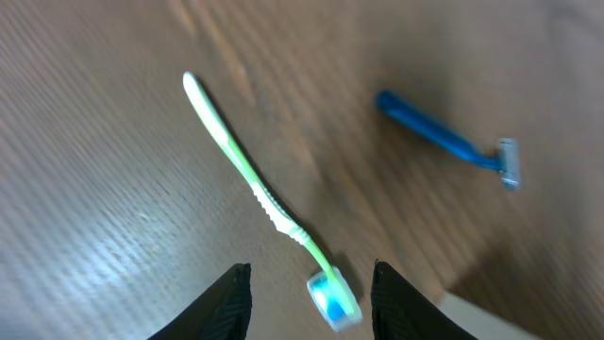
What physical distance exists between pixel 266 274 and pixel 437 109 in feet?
0.57

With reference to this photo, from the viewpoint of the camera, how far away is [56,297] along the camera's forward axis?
0.597 feet

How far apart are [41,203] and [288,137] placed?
157mm

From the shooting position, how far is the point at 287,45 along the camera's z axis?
216mm

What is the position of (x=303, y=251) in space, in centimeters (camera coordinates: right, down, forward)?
(-0.1, 5.5, 20.9)

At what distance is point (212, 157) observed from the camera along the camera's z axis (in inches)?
7.96

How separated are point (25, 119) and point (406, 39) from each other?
0.26 metres

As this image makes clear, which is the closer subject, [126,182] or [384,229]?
[126,182]

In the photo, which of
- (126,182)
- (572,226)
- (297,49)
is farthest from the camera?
(572,226)

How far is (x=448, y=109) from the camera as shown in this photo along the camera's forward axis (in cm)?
23.4

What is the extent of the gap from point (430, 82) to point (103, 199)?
9.51 inches

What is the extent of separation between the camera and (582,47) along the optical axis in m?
0.26

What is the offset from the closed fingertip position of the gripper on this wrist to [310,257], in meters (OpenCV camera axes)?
(0.005, 0.026, 0.114)

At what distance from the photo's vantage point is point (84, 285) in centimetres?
18.5

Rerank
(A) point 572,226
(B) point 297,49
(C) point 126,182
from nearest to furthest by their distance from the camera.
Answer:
(C) point 126,182 < (B) point 297,49 < (A) point 572,226

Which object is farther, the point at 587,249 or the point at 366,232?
the point at 587,249

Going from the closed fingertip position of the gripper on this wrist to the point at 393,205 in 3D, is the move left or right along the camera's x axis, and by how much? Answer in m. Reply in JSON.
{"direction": "right", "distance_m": 0.065}

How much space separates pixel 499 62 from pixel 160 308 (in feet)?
1.01

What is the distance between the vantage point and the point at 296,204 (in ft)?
0.69

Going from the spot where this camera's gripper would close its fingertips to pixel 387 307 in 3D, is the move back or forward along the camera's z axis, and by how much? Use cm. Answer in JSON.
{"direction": "back", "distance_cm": 2.6}

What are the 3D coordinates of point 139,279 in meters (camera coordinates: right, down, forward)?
(-0.103, 0.068, 0.190)

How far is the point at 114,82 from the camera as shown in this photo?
0.20 metres

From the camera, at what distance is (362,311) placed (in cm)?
7.5

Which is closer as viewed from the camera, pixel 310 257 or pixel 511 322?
pixel 310 257

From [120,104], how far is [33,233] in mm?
93

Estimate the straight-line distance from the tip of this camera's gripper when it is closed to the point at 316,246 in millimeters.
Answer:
113

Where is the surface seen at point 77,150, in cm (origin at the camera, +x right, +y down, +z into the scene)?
(-14.1, -1.2, 18.9)
